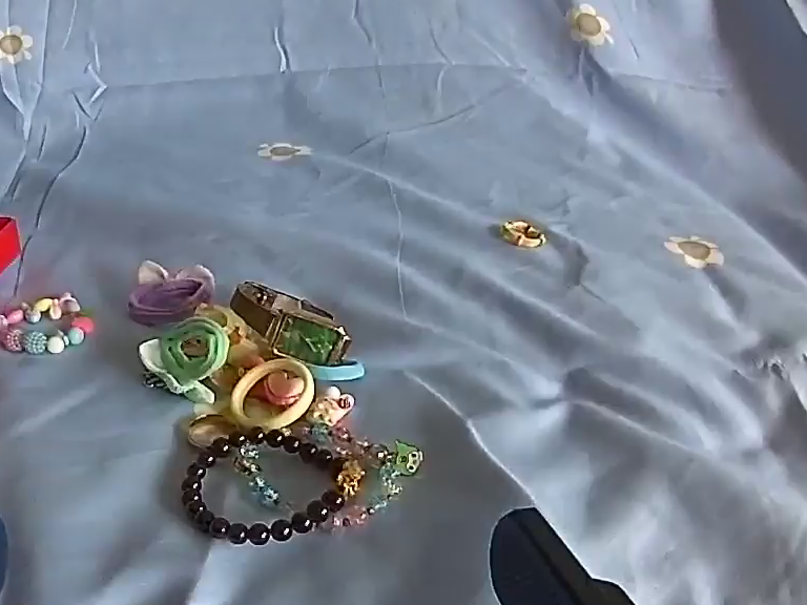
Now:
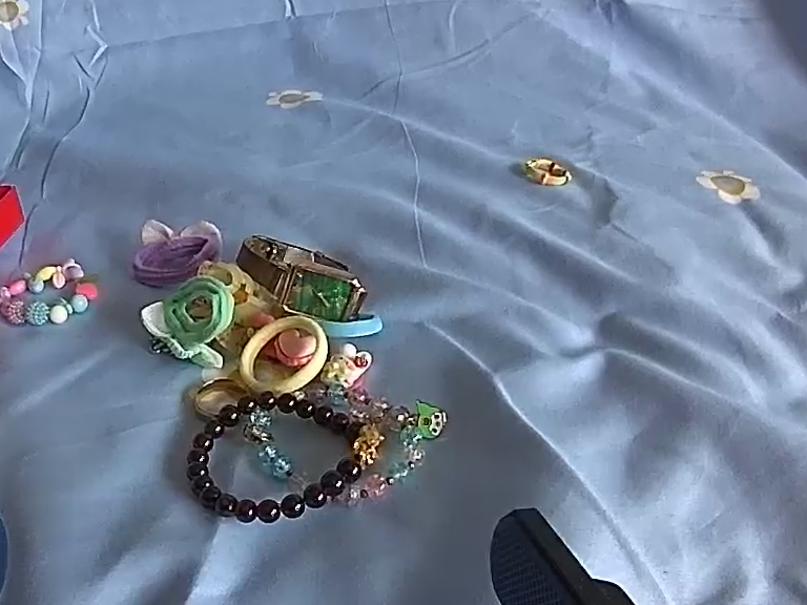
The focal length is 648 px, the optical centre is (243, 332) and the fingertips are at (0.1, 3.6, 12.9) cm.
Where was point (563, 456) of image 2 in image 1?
[530, 494]
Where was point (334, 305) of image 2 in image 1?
[320, 350]
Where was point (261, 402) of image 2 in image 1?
[250, 437]
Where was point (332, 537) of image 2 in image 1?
[316, 560]
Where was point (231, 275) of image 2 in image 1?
[226, 318]
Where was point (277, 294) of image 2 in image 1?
[268, 338]
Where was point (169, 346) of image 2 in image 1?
[164, 380]
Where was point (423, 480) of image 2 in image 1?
[401, 512]
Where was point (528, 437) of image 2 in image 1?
[497, 476]
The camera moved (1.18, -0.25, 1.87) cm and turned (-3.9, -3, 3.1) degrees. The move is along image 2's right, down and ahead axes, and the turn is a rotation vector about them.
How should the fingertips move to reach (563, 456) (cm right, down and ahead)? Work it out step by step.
Match in image 1: (530, 494)
Lens distortion: too large to triangulate
Depth by eye ~ 18.7 cm
Right of the camera ~ 10.3 cm
Down from the camera ~ 4.0 cm
From the fingertips = (right, down, depth) - fingertips = (10.3, 4.0, 18.7) - (0.1, 3.6, 12.9) = (10.2, 0.4, 5.8) cm
Between the fingers? no
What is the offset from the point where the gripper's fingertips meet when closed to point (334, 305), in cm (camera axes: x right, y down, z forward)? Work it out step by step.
Match in image 1: (320, 350)
Lens distortion: small
Corrected for the turn = (320, 350) rotated by (3.9, 3, -3.1) degrees = (354, 301)
Shift in x = 354 - 334 = 20 px
Pixels from centre = 354 - 243 = 111 px
Depth = (focal length * move right - pixels from centre * move ahead) / shift = (648 * 1.18 - 111 * 1.87) / 20 = (764.64 - 207.57) / 20 = 557.07 / 20 = 27.9 cm
Right of the camera = (x - centre x) * depth / focal length = (334 - 243) * 27.9 / 648 = 3.9 cm
Down from the camera = (y - centre y) * depth / focal length = (305 - 332) * 27.9 / 648 = -1.2 cm
From the fingertips = (right, down, depth) - fingertips = (3.9, -1.2, 27.9) - (0.1, 3.6, 12.9) = (3.8, -4.8, 15.0) cm
Between the fingers? no
